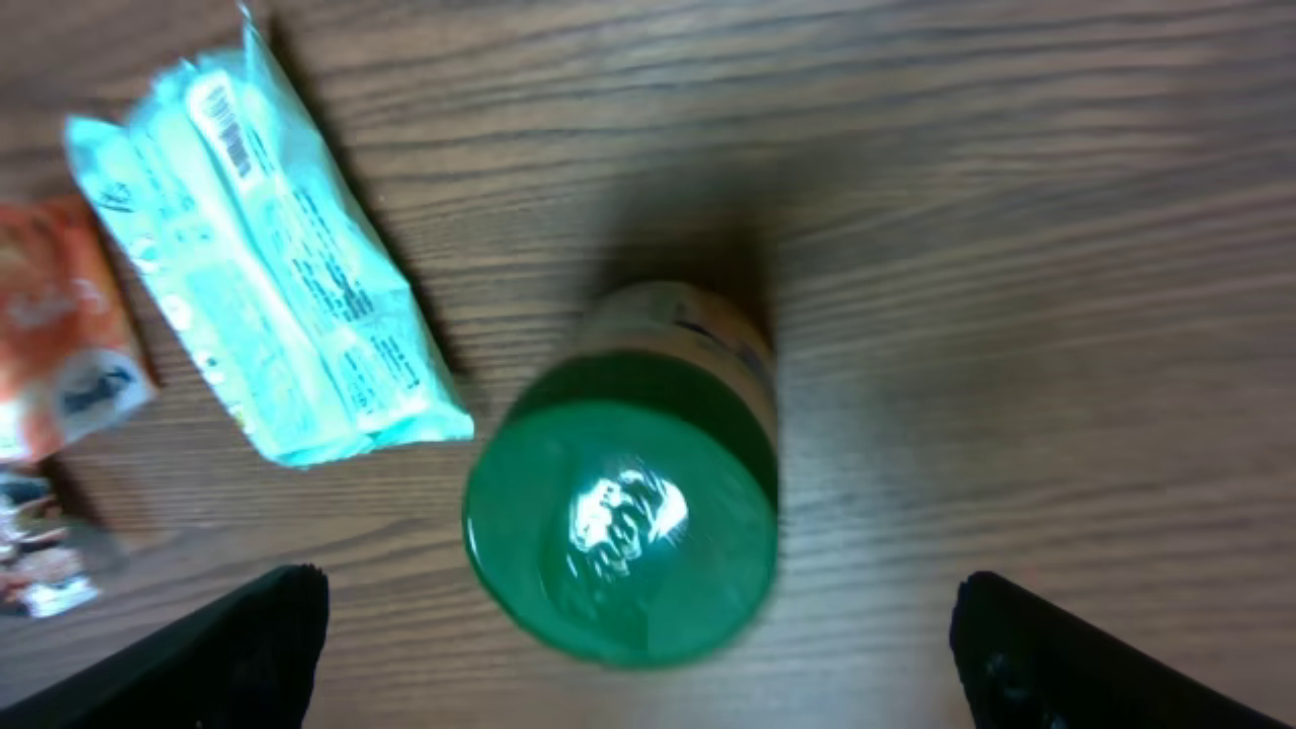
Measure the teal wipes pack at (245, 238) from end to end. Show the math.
Physical size: about 12.2 cm
Edge pixels: (154, 83), (369, 448)
Size in pixels = sqrt((369 - 154)^2 + (448 - 83)^2) = 424 px
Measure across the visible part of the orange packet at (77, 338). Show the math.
Physical size: about 7.9 cm
Edge pixels: (77, 197), (77, 438)
Size in pixels = 438 - 197 = 241 px
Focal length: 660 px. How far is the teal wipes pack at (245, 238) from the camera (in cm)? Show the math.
Depth = focal length * physical size / size in pixels = 660 * 12.2 / 424 = 19.0 cm
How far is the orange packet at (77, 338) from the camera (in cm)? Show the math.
Depth = focal length * physical size / size in pixels = 660 * 7.9 / 241 = 21.6 cm
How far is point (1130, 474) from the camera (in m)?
0.193
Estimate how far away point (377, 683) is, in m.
0.286
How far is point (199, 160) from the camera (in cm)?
18.3
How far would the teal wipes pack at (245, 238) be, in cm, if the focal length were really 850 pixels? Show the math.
Depth = focal length * physical size / size in pixels = 850 * 12.2 / 424 = 24.5 cm
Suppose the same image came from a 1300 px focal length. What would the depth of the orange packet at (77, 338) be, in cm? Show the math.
Depth = focal length * physical size / size in pixels = 1300 * 7.9 / 241 = 42.6 cm
